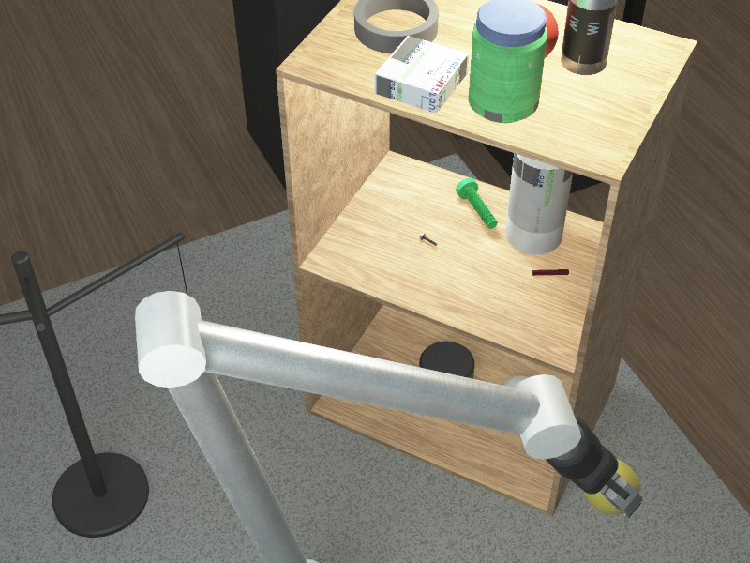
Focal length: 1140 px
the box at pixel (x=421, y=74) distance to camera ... 4.0 ft
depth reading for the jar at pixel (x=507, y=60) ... 3.7 ft
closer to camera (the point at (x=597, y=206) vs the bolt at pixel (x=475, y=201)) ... the bolt at pixel (x=475, y=201)
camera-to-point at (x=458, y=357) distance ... 5.8 ft
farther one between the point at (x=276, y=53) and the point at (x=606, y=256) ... the point at (x=276, y=53)
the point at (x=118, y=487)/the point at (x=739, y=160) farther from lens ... the point at (x=739, y=160)
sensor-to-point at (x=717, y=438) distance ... 8.2 ft
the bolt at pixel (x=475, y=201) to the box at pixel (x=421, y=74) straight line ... 1.2 ft
